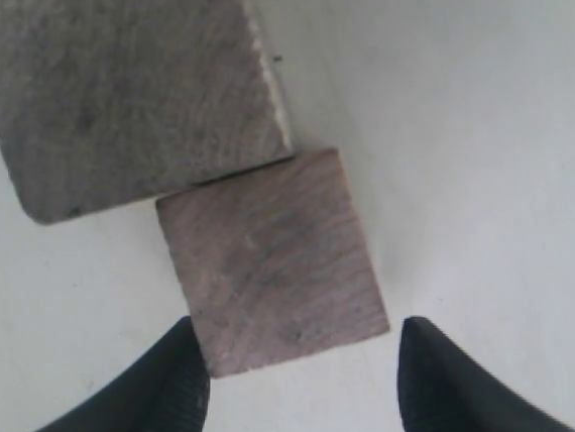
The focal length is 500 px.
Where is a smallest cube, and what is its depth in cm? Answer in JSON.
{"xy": [273, 264], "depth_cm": 9.8}
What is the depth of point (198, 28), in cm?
8.7
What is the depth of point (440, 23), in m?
0.132
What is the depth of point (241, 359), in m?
0.101
